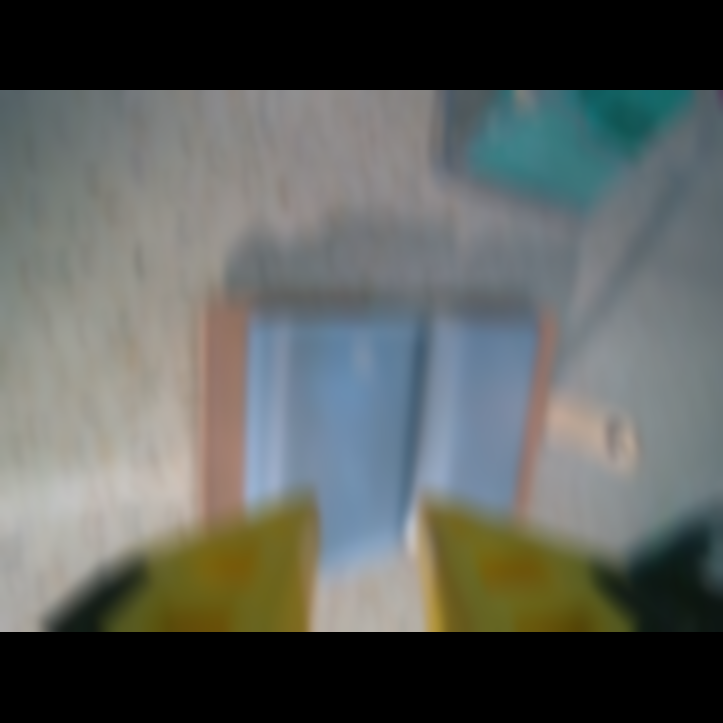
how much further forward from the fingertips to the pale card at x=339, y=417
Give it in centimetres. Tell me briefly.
5.6 cm.

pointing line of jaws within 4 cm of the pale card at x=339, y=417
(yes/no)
Yes.

